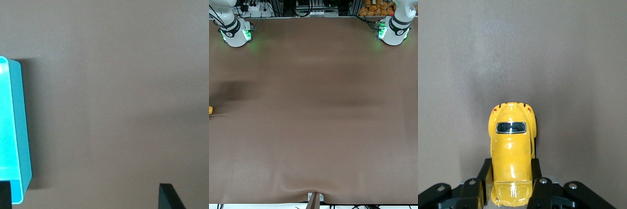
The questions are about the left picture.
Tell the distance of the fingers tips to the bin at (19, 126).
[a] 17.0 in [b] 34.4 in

a

